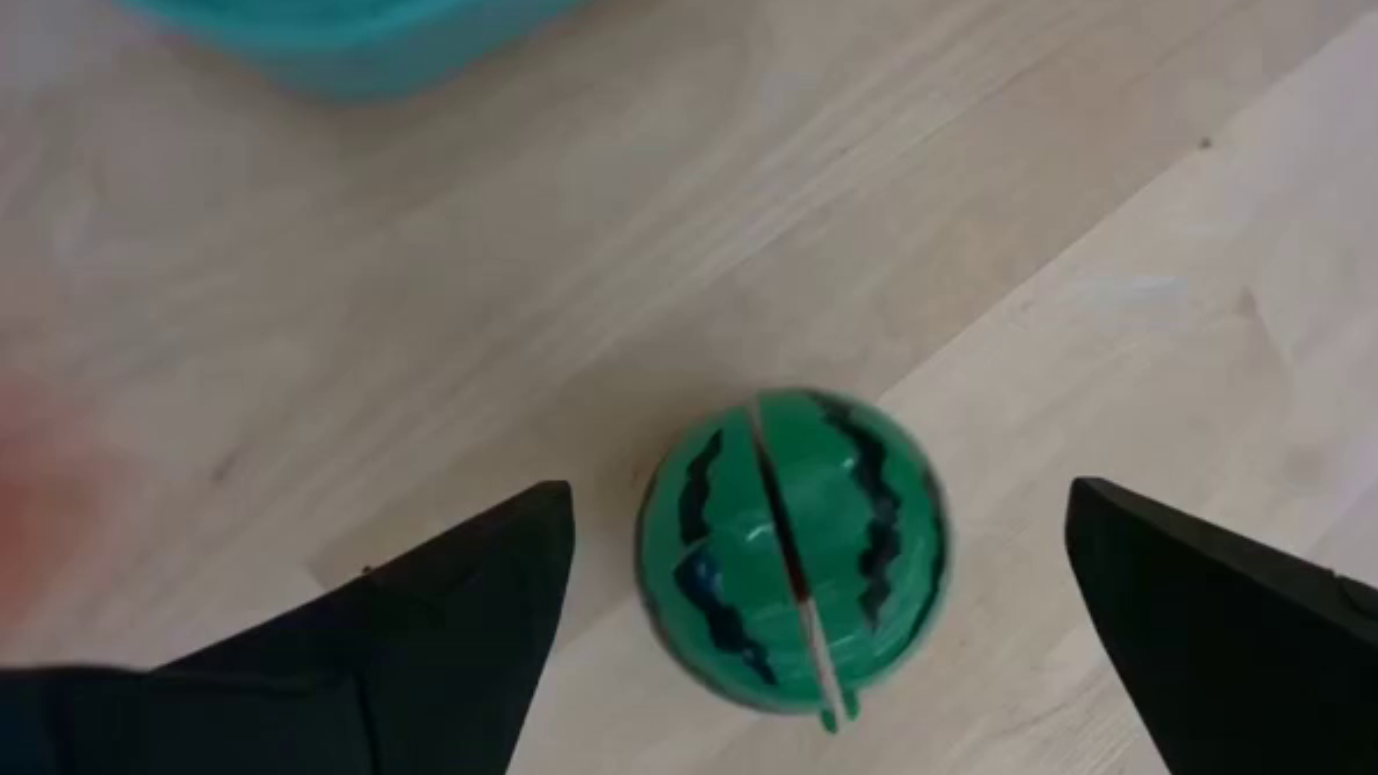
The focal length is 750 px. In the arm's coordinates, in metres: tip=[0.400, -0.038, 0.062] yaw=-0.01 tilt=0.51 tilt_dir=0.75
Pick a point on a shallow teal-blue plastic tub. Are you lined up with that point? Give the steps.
Shallow teal-blue plastic tub: pixel (358, 29)
Going straight down, the gripper lands at: (766, 489)
Error right in the picture: about -0.062 m
Error up in the picture: about 0.066 m
Picture right, in the arm's axes = (cos(yaw), sin(yaw)) = (cos(-0.01), sin(-0.01)) = (1.000, -0.010)
Picture up, in the arm's axes = (-sin(yaw), cos(yaw)) = (0.010, 1.000)
Move = error right * picture right + error up * picture up = -0.062 * (1.000, -0.010) + 0.066 * (0.010, 1.000) = (-0.061, 0.067) m
Target = tip + move = (0.400, -0.038) + (-0.061, 0.067) = (0.339, 0.029) m
Distance to move = sqrt((-0.061)^2 + 0.067^2) = 0.091 m
Lined up (within 0.02 m)? 0.091 >= 0.02, so no
